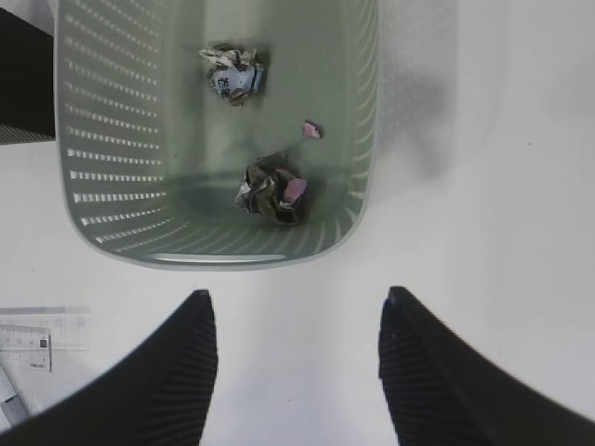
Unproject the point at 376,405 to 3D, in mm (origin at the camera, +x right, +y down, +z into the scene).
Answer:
(49, 125, 287)

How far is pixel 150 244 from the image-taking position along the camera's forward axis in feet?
0.801

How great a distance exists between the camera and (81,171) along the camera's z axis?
0.233 metres

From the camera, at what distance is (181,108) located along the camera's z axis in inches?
12.14

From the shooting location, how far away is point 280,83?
0.981ft

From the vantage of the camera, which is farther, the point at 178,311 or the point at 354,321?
the point at 354,321

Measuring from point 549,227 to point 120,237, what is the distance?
0.246m

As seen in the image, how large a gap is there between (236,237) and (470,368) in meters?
0.207

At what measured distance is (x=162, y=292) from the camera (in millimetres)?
310

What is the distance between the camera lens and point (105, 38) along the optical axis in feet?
0.852

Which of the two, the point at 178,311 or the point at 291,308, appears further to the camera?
the point at 291,308

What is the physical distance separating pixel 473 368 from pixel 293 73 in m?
0.248

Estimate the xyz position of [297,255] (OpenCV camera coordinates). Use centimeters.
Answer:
(-0.1, 2.3, 21.5)

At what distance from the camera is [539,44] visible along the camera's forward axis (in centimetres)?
27.7

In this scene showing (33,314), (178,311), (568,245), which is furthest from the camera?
(33,314)

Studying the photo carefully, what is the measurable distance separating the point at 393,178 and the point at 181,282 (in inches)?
6.16

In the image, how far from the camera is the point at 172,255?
225mm

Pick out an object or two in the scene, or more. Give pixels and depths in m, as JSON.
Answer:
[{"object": "basket", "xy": [359, 111], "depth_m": 0.282}]
